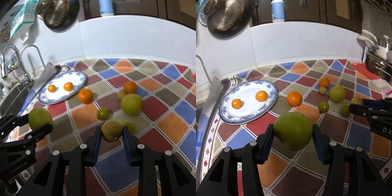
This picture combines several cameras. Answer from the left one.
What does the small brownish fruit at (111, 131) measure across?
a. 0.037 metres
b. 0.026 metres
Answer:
b
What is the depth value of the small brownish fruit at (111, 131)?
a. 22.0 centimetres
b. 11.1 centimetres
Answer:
b
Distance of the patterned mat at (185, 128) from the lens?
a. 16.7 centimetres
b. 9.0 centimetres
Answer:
a
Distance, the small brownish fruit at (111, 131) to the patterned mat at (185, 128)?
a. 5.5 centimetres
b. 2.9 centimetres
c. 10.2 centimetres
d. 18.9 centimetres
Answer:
d
